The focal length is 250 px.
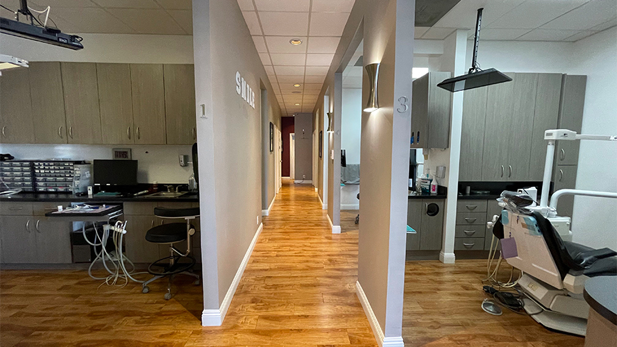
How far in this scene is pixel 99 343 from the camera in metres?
1.84

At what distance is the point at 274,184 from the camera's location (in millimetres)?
7023

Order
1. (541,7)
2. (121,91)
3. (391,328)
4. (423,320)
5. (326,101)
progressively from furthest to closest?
(326,101), (121,91), (541,7), (423,320), (391,328)

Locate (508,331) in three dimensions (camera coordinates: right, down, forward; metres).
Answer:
(1.59, 1.26, 2.01)

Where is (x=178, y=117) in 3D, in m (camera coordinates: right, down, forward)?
(-1.61, -0.69, 3.12)

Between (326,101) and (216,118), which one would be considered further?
(326,101)

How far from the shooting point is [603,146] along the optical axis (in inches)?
122

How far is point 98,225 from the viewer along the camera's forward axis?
2982mm

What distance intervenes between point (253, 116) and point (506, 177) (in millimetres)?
3525

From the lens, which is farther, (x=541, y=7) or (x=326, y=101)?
(x=326, y=101)

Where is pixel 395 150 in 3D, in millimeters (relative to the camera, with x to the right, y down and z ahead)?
(560, -144, 1614)

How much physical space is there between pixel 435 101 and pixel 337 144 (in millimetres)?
1575

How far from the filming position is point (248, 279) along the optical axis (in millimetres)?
2771

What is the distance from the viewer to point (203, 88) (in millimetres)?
1851

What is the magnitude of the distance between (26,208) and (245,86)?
284 cm

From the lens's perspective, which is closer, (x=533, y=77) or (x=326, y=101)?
(x=533, y=77)

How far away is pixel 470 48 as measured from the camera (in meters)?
3.34

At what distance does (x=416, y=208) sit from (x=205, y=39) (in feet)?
9.63

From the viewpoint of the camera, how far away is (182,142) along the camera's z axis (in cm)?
316

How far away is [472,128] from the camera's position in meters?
3.29

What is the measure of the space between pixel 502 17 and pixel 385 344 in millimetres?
3451

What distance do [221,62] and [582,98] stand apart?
440 cm

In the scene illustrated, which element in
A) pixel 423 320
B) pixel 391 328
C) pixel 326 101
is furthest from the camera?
pixel 326 101
